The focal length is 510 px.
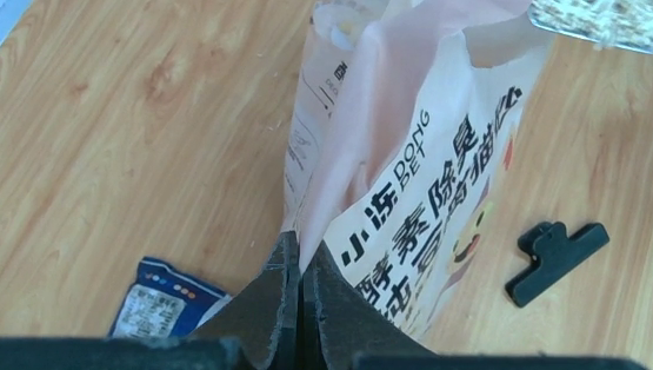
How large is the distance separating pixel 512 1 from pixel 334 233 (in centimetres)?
11.2

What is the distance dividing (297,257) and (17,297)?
1.223 ft

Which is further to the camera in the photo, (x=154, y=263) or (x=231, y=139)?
(x=231, y=139)

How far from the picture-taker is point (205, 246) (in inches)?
16.45

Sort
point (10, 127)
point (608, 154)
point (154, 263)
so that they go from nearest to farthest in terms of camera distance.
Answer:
point (154, 263) < point (10, 127) < point (608, 154)

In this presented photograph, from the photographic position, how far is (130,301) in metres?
0.38

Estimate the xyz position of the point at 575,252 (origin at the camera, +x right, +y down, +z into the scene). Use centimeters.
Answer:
(20.6, 5.6, 42.9)

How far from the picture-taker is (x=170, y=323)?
358 millimetres

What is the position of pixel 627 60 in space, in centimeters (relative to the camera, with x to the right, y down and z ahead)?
(28.5, -11.8, 49.0)

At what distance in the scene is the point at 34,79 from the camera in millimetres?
447

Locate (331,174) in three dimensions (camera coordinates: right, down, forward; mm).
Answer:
(1, -3, 138)

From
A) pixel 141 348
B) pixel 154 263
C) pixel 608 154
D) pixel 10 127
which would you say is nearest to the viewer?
pixel 141 348

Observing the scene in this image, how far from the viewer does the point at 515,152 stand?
0.46m

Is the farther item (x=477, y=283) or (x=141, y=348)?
(x=477, y=283)

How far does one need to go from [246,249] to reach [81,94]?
20.5cm

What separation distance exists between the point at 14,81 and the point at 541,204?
480 mm

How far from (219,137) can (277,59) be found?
3.59 inches

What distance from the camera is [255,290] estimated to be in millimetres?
100

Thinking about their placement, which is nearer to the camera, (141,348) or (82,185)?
(141,348)

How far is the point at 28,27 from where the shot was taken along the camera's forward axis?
46.0cm

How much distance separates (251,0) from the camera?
0.48 m

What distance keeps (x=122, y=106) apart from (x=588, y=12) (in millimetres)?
377

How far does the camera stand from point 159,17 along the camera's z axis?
47.1 cm
